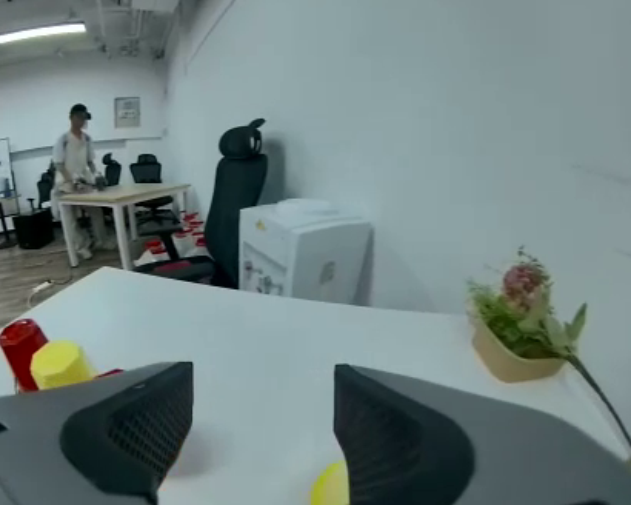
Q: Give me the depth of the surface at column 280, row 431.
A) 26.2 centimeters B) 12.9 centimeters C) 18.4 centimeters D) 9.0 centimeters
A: C
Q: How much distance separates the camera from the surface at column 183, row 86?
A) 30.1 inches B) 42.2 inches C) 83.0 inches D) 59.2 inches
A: C
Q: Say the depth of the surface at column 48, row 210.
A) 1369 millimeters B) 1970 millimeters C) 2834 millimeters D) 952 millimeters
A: B
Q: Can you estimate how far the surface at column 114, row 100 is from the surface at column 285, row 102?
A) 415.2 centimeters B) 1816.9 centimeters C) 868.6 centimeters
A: A
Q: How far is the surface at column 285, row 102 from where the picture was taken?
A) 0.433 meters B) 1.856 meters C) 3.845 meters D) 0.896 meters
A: D
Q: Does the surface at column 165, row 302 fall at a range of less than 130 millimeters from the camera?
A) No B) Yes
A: A
